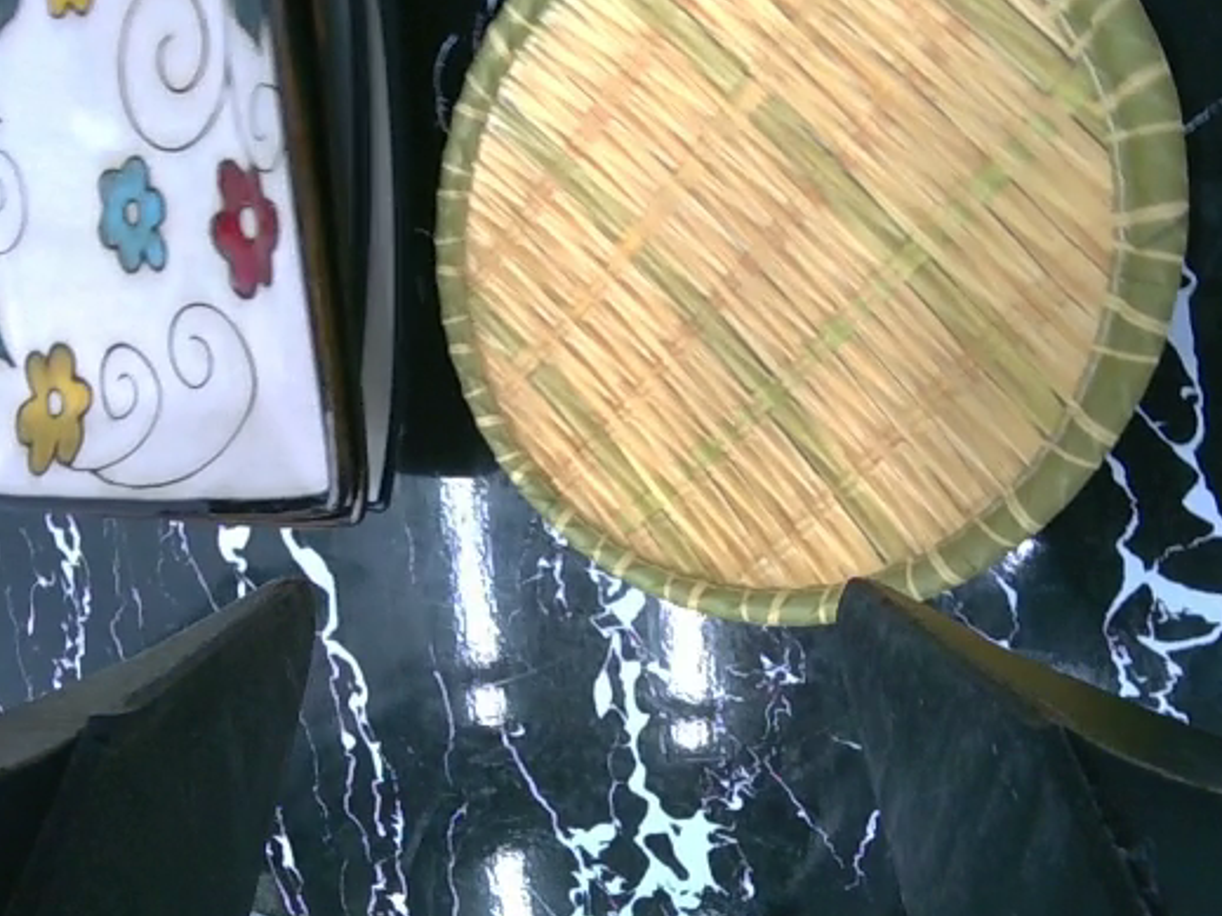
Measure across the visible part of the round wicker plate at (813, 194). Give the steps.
Physical size ≈ 17.6 cm
Edges: (439, 264), (1180, 264)
Apparent size = 1180 - 439 = 741 px
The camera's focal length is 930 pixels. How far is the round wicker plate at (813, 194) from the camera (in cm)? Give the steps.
Depth = focal length · physical size / apparent size = 930 · 17.6 / 741 = 22.1 cm
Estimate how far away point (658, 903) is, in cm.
29.7
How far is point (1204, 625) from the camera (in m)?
0.200
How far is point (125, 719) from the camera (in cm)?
8.9
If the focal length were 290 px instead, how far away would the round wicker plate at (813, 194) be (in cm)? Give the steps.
Depth = focal length · physical size / apparent size = 290 · 17.6 / 741 = 6.9 cm
